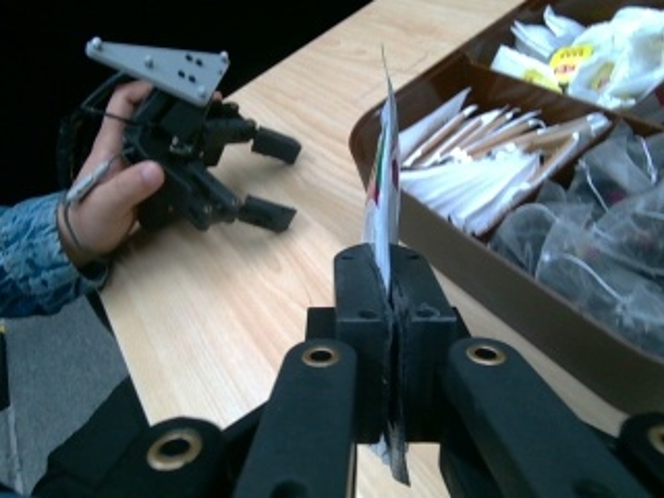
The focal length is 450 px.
**Question:** What distance is there between the surface at (x=291, y=129) and the surface at (x=100, y=299)? Reply in plain English.
**Answer:** Somewhere around 9.0 in.

**Question:** How much further from the camera does the surface at (x=283, y=42) appear to be than the surface at (x=206, y=343)? Reply in plain English.
**Answer:** That's about 15.9 in.

**Question:** Say the depth of the surface at (x=517, y=86). Reply in plain English.
**Answer:** Estimated at 11.9 in.

**Question:** How far back from the lens is the surface at (x=422, y=330)? Reply in plain English.
**Answer:** Estimated at 3.0 in.

**Question:** Give me the difference in range between the surface at (x=291, y=129) and the surface at (x=100, y=299), the first being farther. Reply in plain English.
**Answer:** The surface at (x=291, y=129) sits 2.6 in further back.

**Question:** How far is the surface at (x=625, y=28) from where the picture was taken? Reply in plain English.
**Answer:** 11.8 in.

**Question:** Length of the straight line joining the surface at (x=517, y=86) and the surface at (x=206, y=343)? Reply in plain English.
**Answer:** It comes to 10.9 in.

